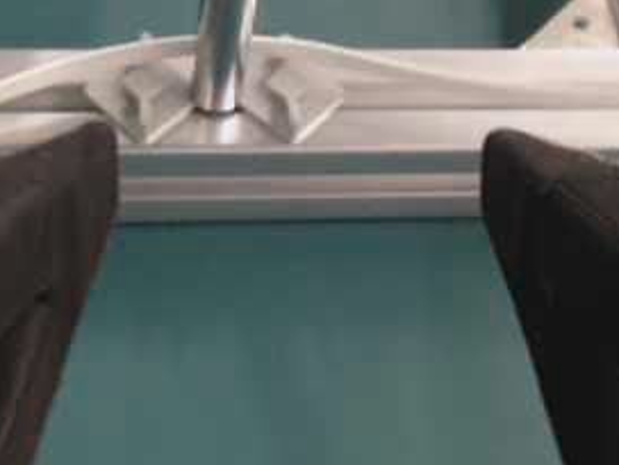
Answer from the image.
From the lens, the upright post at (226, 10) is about 29.9 cm away.
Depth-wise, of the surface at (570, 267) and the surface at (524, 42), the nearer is the surface at (570, 267).
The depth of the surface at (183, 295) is 33.7 cm.
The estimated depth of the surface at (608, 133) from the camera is 34.6 cm.
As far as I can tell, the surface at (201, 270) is 34.1 cm from the camera.
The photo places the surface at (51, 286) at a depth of 14.3 cm.
